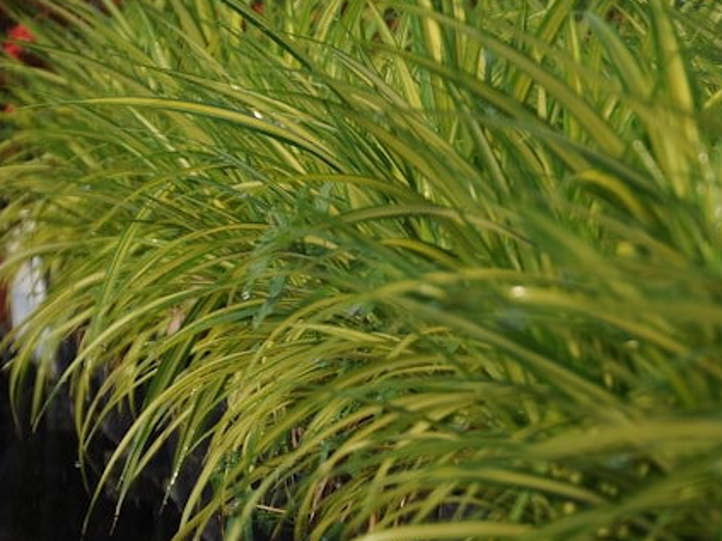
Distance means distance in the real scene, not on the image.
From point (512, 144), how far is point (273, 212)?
0.60m

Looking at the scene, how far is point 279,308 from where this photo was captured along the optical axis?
299 centimetres

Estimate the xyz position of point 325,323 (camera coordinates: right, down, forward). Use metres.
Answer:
(-0.05, 0.07, 2.77)

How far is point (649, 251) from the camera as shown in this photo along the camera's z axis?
6.85 ft

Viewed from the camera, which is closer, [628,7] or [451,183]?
[451,183]

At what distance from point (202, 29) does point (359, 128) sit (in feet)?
5.97

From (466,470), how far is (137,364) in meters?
1.88

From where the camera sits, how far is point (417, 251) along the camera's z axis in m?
2.61

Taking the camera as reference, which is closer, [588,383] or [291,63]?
[588,383]

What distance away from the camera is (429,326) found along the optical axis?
93.8 inches

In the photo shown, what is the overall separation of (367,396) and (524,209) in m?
0.70

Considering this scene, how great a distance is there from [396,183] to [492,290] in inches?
24.3

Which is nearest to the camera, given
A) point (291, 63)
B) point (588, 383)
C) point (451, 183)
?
point (588, 383)

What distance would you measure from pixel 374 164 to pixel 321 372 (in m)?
0.32

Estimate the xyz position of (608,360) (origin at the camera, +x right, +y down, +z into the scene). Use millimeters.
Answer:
(231, 84, 2046)

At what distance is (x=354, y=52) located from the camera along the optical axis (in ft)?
12.1

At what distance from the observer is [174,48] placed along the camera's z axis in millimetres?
4401

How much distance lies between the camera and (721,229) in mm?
2126

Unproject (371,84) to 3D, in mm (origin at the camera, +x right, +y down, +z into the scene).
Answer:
(14, -258, 3024)

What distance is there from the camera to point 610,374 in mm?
2117

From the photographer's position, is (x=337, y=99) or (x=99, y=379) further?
(x=99, y=379)

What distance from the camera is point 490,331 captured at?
1.98m

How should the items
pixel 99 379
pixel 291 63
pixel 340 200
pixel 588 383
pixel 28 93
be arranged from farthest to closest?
1. pixel 28 93
2. pixel 99 379
3. pixel 291 63
4. pixel 340 200
5. pixel 588 383
